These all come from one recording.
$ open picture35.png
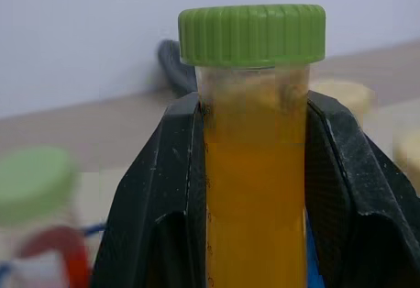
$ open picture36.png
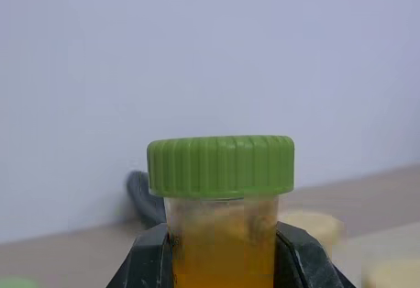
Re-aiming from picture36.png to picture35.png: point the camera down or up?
down

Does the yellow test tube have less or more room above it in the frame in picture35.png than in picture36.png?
less

